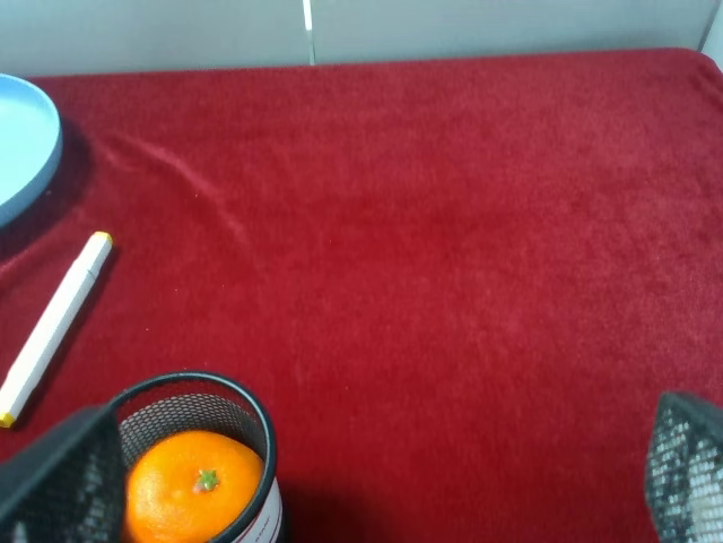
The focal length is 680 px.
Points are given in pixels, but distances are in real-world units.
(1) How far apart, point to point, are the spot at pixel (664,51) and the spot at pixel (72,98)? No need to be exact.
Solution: about 22 in
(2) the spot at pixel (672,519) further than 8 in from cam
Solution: no
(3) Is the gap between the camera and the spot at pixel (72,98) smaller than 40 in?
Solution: yes
